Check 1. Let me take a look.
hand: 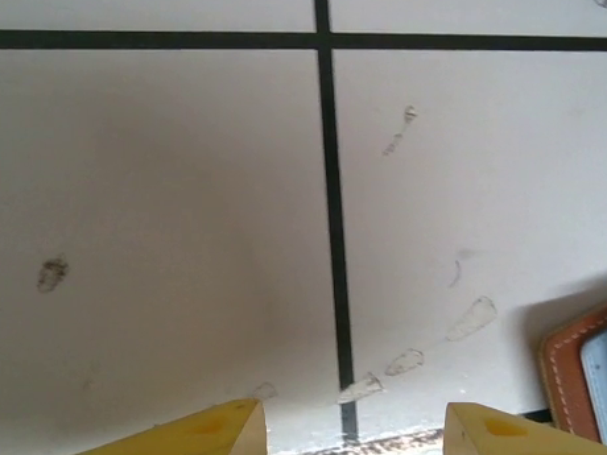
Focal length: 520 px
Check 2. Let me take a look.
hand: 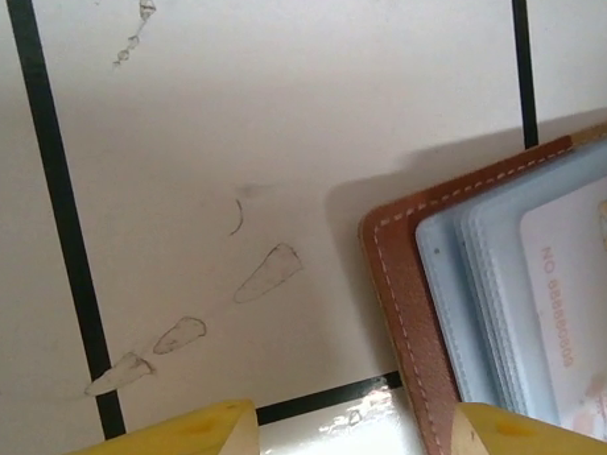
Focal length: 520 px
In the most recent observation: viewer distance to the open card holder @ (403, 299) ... 105 mm
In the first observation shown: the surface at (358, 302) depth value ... 127 mm
